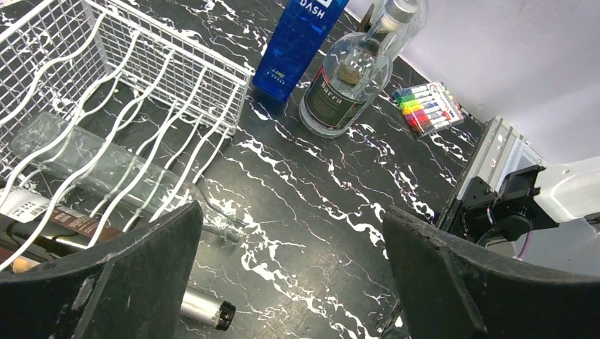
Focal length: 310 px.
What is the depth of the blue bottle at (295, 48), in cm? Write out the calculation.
Actual size: about 5.9 cm
Edge pixels: (272, 35), (312, 58)
Apparent size = sqrt((312 - 272)^2 + (58 - 35)^2) = 46 px
Depth = focal length * actual size / apparent size = 310 * 5.9 / 46 = 39.8 cm
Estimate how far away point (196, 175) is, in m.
0.410
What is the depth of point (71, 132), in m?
0.327
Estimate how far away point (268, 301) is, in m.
0.391
